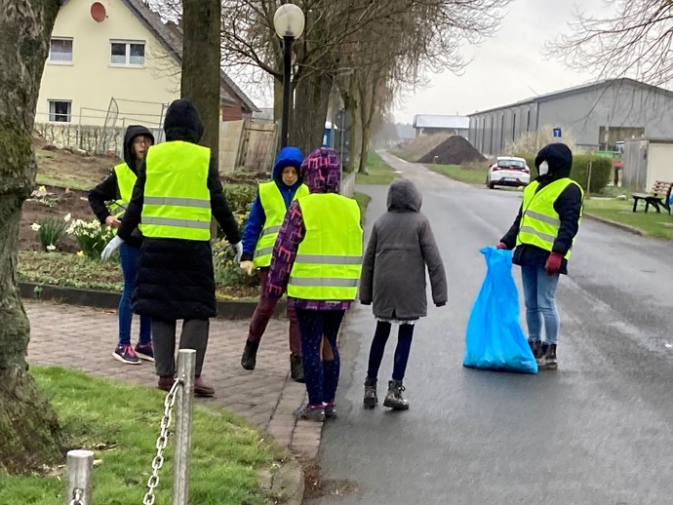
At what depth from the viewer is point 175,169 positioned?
641cm

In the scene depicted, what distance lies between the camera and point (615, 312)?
11.5 m

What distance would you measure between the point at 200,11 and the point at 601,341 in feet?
18.5

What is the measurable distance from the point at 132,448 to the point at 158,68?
4140 centimetres

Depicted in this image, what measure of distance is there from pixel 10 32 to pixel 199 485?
2.35 metres

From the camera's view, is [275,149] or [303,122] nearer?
[303,122]

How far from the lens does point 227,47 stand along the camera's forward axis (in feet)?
67.9

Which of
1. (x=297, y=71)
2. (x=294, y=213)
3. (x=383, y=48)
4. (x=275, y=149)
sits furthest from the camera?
(x=275, y=149)

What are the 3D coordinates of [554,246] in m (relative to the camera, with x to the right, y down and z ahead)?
(1.75, -0.05, 8.02)

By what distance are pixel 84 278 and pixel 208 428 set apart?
19.5 ft

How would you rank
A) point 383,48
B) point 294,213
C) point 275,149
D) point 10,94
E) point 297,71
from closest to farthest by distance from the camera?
point 10,94, point 294,213, point 297,71, point 383,48, point 275,149

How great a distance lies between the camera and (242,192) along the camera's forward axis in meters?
14.1

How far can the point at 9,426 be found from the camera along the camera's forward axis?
4.80 m

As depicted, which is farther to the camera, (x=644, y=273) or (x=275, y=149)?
(x=275, y=149)

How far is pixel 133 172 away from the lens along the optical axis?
7.74 metres

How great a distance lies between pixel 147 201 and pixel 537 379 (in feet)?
11.4

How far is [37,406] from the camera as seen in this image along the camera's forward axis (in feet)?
16.5

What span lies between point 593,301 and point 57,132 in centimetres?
3200

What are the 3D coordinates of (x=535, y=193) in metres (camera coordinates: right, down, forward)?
(1.67, -0.49, 8.36)

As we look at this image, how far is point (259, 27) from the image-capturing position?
22297 mm

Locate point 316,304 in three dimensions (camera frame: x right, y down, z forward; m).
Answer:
(-0.13, 0.33, 6.29)

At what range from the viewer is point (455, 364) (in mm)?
8555
